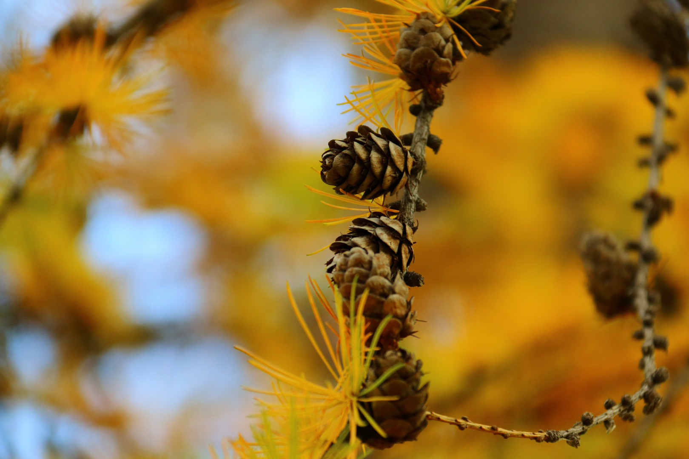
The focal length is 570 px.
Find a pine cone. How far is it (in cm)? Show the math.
Pixel: (377, 293)
Opposite edges: (346, 252), (405, 336)
Size in the image = sqrt((405 - 346)**2 + (336 - 252)**2) = 103 px
Physical size ~ 2.9 cm
Depth = focal length * physical size / size in the image = 570 * 2.9 / 103 = 16.0 cm
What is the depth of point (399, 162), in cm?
17.2
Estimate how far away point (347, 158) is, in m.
0.173
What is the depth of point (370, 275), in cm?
15.9
